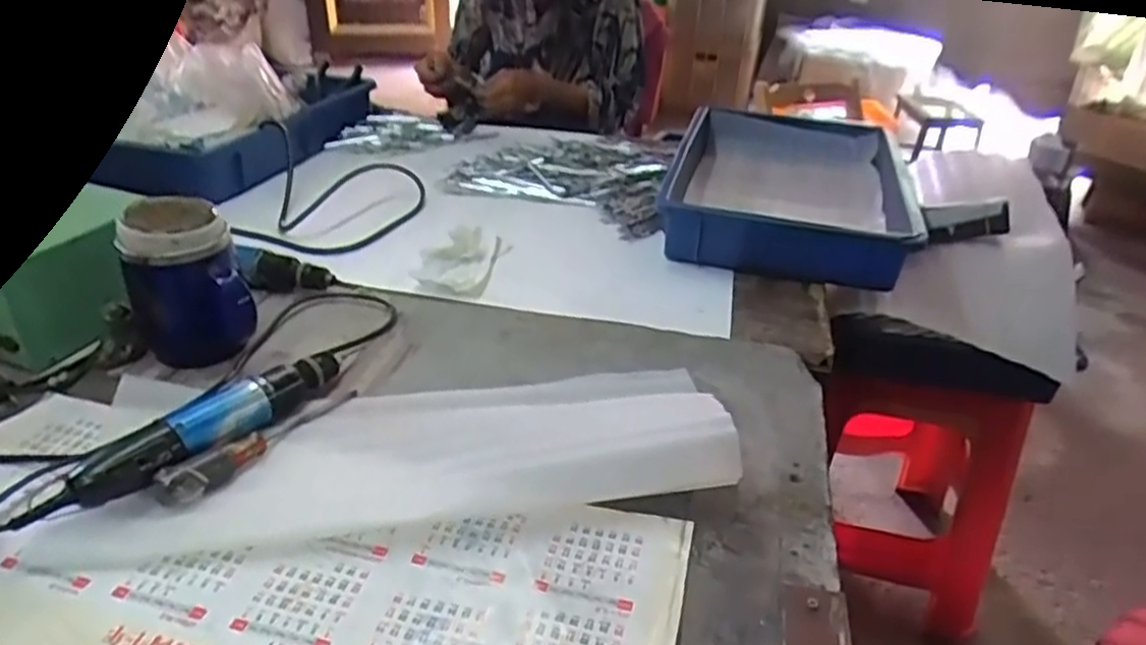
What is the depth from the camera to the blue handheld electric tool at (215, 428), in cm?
54.5
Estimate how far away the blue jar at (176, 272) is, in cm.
61.9
